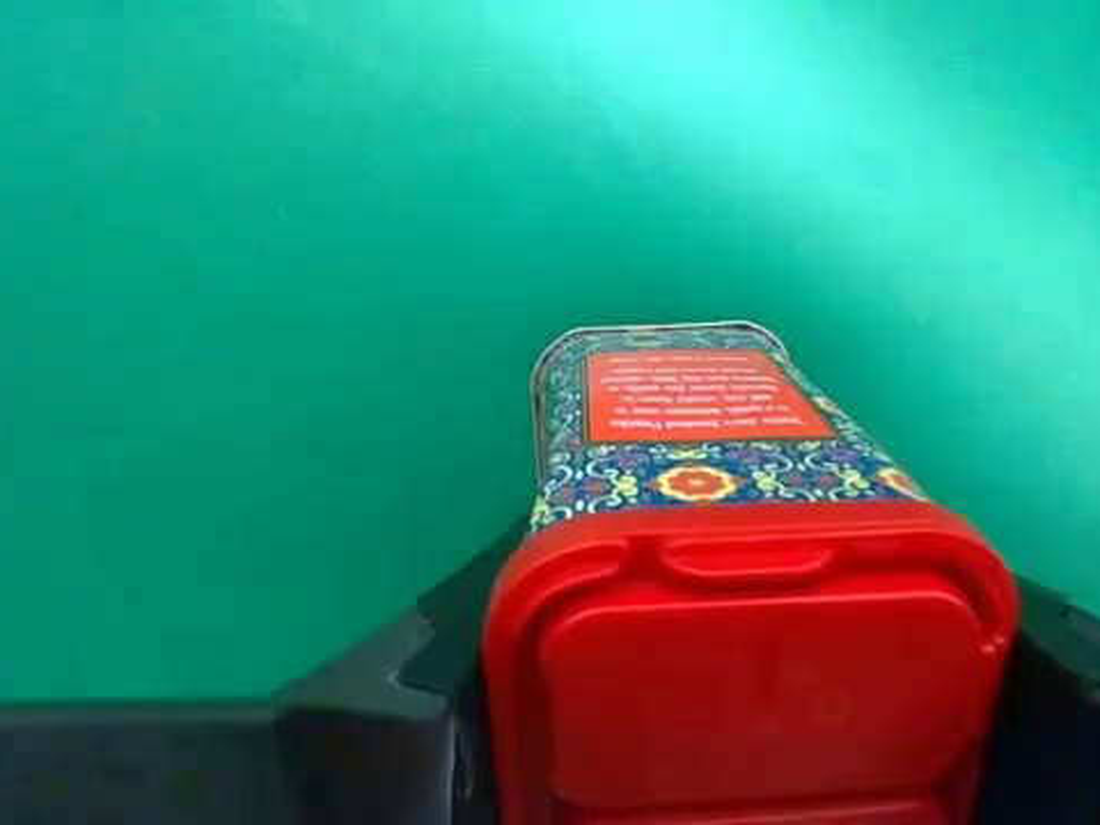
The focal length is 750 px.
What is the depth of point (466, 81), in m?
0.15
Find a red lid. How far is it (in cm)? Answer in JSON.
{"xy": [745, 654], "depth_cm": 6.4}
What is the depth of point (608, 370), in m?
0.12
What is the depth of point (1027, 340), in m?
0.16
